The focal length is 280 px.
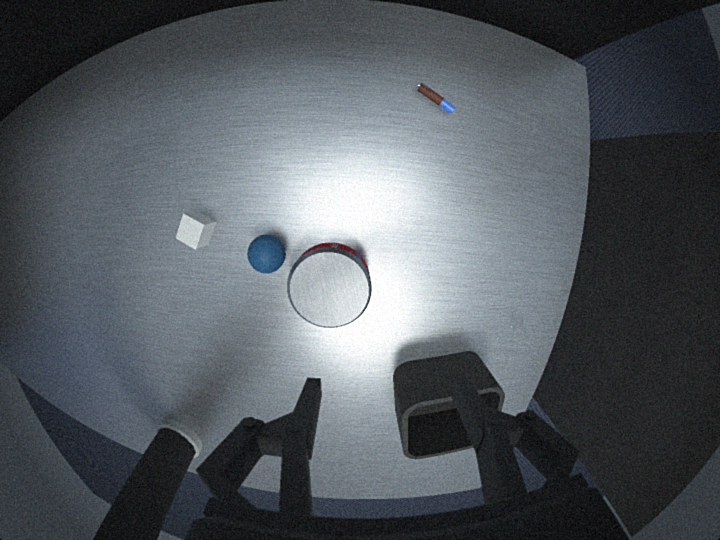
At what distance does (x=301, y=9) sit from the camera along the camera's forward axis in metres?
0.215

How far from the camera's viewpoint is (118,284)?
296mm

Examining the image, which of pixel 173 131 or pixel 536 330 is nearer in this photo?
pixel 173 131

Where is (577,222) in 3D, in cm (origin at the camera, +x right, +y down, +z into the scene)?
(29.0, -6.3, 29.0)

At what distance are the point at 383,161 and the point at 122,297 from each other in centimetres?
40.0

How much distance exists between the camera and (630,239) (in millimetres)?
428

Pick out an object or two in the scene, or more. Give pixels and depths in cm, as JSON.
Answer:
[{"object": "ball", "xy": [266, 253], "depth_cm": 25.3}, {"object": "can", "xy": [330, 285], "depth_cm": 26.6}, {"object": "block", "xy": [195, 229], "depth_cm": 25.3}, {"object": "battery", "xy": [436, 98], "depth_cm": 24.2}, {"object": "bin", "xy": [435, 387], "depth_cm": 27.6}]

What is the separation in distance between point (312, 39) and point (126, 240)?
0.340m

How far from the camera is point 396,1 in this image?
0.783 ft

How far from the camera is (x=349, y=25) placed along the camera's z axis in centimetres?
22.4

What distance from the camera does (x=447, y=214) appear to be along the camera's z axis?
0.936 feet

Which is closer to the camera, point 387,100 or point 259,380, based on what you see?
point 387,100

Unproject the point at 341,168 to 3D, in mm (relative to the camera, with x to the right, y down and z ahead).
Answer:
(-19, -103, 270)

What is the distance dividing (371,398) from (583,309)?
2.110ft

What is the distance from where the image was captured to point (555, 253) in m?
0.300

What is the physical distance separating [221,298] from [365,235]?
0.609ft

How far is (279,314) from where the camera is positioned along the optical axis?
0.311 metres

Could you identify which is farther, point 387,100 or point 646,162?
point 646,162
